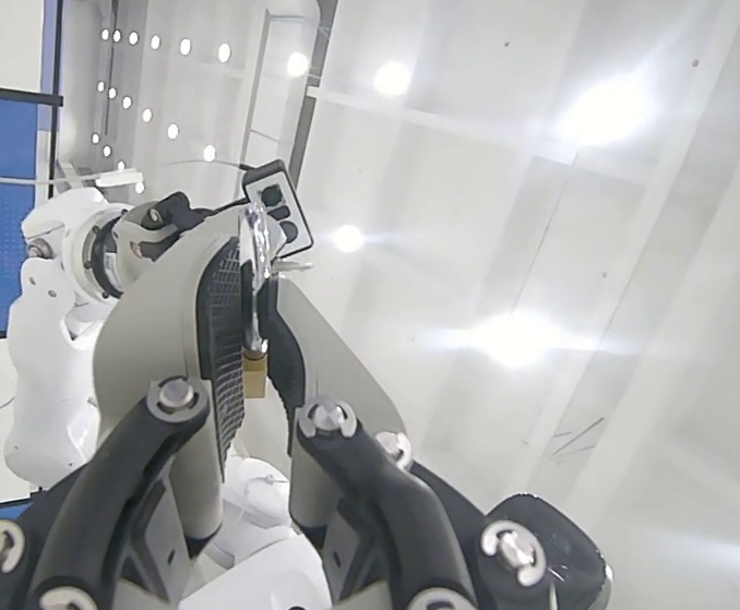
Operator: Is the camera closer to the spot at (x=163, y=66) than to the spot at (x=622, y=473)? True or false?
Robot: false
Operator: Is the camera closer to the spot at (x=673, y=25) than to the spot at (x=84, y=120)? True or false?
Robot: true
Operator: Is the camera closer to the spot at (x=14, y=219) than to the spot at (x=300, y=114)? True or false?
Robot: true
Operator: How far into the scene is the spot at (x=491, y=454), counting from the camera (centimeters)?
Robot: 838 cm
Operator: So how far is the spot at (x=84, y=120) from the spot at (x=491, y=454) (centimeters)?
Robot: 1280 cm
